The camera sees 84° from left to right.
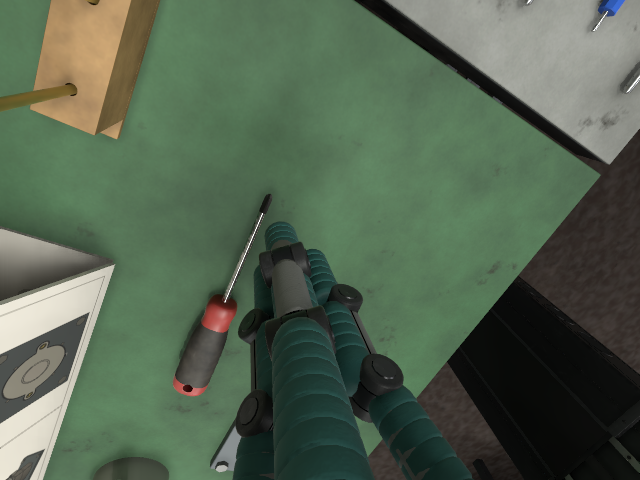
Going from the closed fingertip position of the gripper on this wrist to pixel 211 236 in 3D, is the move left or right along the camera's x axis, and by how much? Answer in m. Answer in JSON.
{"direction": "left", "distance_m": 0.073}

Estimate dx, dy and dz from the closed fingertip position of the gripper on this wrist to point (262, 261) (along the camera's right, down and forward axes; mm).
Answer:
(-7, -6, -41)

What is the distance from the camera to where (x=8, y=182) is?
242mm

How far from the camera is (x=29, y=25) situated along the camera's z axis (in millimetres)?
206

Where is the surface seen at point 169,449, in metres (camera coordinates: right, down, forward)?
(-0.169, 0.235, 0.397)

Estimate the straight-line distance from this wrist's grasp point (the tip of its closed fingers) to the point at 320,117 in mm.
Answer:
136

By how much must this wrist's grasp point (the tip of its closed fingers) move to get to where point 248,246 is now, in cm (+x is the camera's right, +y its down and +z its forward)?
(-4.3, -0.9, 11.1)

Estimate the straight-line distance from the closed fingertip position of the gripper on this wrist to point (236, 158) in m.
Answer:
0.125

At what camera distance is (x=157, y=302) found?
0.307 metres

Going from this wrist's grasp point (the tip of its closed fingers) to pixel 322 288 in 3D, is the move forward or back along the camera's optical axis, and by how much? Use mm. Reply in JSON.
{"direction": "back", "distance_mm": 20}

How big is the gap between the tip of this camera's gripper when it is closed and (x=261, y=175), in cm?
12.0

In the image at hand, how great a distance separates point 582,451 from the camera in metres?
0.575

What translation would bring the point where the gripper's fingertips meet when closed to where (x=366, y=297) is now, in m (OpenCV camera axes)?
(0.061, 0.043, 0.173)

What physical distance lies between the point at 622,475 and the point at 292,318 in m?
0.707

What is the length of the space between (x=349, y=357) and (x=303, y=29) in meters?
0.212

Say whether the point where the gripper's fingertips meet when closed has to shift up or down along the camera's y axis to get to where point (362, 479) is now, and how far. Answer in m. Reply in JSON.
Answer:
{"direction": "down", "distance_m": 0.021}

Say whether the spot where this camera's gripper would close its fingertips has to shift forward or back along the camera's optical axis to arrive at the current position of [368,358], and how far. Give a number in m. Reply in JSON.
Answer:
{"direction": "back", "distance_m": 0.055}

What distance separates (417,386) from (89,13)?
447mm

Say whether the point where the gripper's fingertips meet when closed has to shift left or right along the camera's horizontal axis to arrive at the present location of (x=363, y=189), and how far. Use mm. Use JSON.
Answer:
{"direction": "right", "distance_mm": 51}

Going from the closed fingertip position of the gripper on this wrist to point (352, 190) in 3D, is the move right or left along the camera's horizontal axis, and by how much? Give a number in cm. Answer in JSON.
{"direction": "right", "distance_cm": 4.2}
